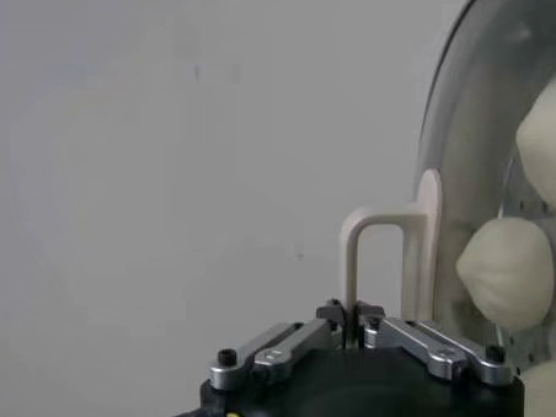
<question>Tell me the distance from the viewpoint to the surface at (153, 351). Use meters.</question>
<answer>0.545 m or so.</answer>
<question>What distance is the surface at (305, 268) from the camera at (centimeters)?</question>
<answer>The depth is 52.3 cm.</answer>
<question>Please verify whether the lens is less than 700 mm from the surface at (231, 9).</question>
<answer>Yep.</answer>
